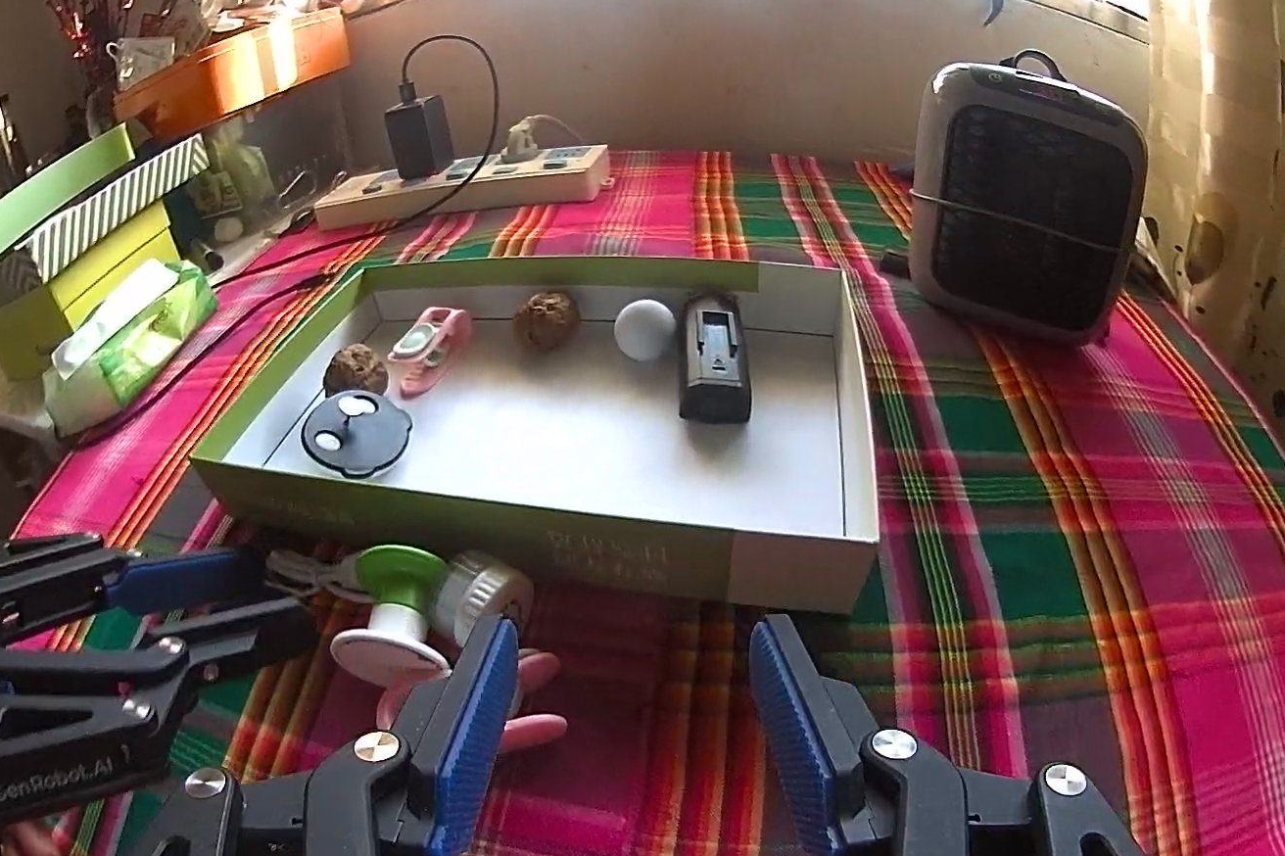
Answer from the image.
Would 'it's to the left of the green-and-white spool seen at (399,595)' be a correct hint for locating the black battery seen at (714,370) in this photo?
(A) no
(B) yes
(A)
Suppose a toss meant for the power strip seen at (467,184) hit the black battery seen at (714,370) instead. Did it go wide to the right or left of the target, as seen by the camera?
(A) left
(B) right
(B)
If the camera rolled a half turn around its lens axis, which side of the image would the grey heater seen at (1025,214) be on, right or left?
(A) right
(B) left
(B)
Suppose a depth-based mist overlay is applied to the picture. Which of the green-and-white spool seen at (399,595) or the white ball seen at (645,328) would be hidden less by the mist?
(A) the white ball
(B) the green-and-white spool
(B)
